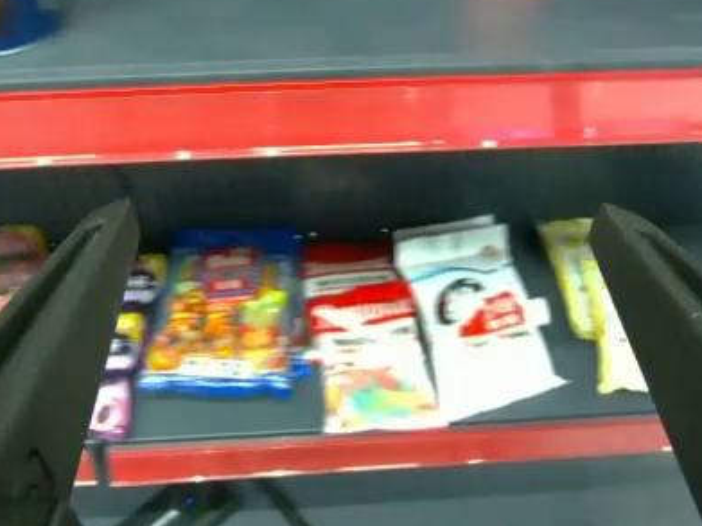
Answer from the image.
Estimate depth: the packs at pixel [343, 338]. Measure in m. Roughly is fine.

Around 0.66 m.

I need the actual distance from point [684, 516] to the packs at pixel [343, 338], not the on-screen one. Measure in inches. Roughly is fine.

Around 28 in.

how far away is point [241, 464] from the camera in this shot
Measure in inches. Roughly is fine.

Around 25 in.

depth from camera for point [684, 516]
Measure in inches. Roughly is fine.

Around 39 in.

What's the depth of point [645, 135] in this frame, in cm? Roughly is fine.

Around 34 cm.

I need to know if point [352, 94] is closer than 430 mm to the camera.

Yes.

